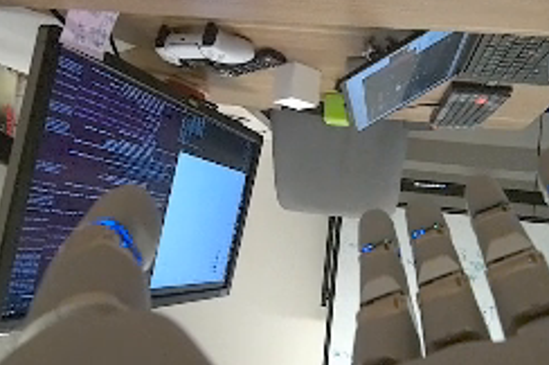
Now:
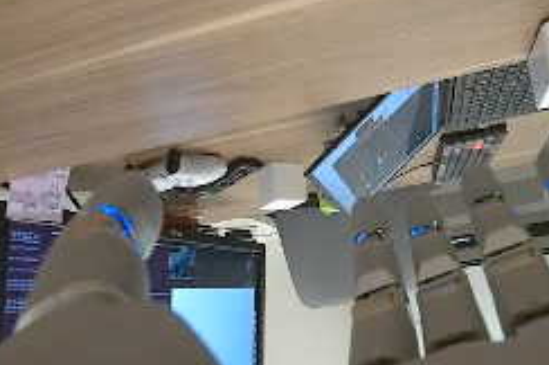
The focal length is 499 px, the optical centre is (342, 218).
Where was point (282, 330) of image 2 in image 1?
[261, 222]
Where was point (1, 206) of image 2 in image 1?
[55, 31]
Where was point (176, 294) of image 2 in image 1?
[182, 158]
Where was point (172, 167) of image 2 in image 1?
[208, 39]
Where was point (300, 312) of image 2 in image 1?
[277, 211]
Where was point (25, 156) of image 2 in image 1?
out of view
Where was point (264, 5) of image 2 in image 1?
out of view
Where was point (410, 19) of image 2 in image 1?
out of view
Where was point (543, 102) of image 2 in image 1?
out of view
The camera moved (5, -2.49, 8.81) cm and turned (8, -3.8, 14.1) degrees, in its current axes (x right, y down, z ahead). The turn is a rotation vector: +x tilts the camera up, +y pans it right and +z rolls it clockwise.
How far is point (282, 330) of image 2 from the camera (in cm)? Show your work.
In image 1: (261, 222)
Lens distortion: small, but non-square pixels can throw off triangulation
Estimated depth ~ 224.4 cm
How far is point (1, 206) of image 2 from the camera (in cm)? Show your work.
In image 1: (55, 31)
Lens distortion: small, but non-square pixels can throw off triangulation
Estimated depth ~ 59.1 cm
